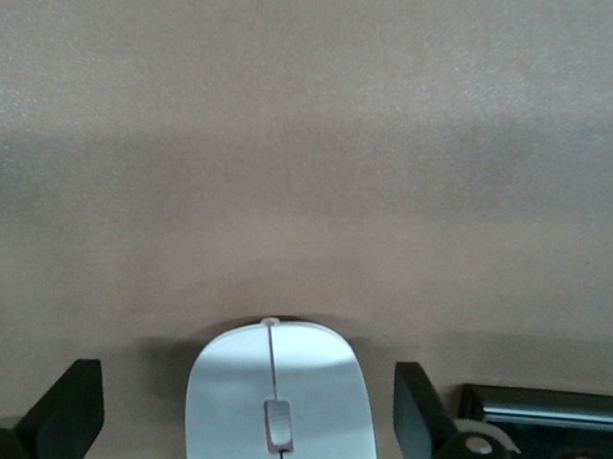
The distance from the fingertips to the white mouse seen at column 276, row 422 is 0.022 m.
